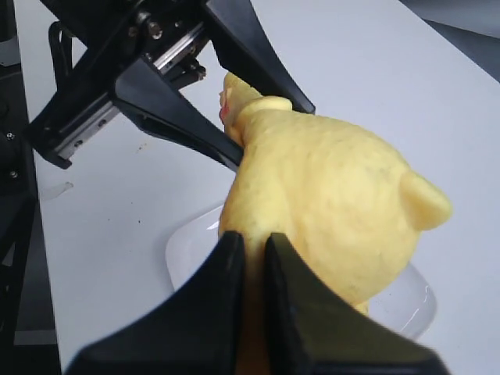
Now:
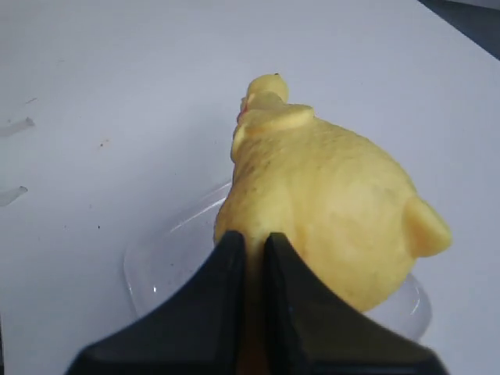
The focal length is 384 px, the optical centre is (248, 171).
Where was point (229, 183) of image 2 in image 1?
hidden
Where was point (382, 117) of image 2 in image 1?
[397, 133]
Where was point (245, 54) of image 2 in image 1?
hidden
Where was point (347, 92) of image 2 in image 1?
[365, 108]
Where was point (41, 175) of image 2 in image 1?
[86, 172]
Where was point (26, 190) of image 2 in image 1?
[72, 185]
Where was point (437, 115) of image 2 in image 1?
[447, 133]
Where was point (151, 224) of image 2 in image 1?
[187, 221]
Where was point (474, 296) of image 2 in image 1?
[476, 298]
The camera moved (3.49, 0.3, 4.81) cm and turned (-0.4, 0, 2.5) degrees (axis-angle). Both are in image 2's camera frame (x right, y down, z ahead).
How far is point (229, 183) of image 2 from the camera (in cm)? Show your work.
Match in image 1: hidden, so can't triangulate
Depth by eye ≈ 46.5 cm
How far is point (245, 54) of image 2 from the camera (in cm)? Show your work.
Match in image 1: hidden, so can't triangulate
Depth by eye ≈ 60.2 cm
